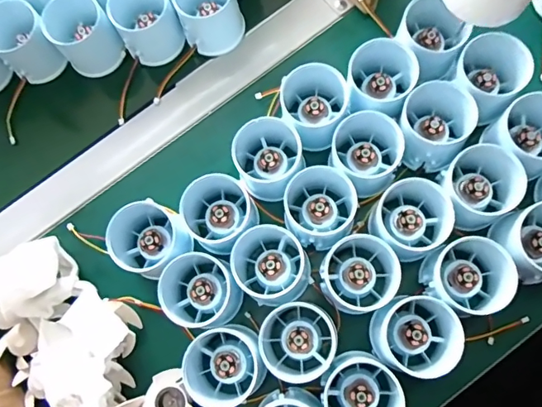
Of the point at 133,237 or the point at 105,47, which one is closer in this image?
the point at 133,237

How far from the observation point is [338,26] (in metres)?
0.418

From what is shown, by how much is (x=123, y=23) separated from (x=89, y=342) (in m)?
0.272

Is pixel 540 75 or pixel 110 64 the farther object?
pixel 110 64

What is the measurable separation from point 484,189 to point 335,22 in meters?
0.196

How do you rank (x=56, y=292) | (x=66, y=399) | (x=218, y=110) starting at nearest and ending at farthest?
(x=66, y=399)
(x=56, y=292)
(x=218, y=110)

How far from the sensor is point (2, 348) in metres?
0.366

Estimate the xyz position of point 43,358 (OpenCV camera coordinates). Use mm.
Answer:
(-166, 113, 342)

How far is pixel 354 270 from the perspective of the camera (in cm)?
33.9

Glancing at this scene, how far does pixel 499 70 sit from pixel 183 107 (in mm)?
272

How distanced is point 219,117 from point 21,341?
240 mm

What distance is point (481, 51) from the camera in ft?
1.230

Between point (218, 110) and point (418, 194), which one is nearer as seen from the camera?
point (418, 194)

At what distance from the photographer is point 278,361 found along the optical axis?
1.152 feet

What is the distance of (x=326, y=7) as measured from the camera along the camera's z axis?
0.427m

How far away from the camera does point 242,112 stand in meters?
0.411

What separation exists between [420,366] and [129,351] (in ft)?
0.725

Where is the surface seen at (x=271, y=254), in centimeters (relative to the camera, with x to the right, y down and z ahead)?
(0.0, 3.8, 35.3)

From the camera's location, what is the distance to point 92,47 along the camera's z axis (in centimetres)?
41.9

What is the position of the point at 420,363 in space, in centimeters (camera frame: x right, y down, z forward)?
(11.0, 11.8, 34.5)

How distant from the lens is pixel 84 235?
397 millimetres

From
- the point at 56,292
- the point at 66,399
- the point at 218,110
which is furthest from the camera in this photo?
the point at 218,110

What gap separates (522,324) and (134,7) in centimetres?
41.5
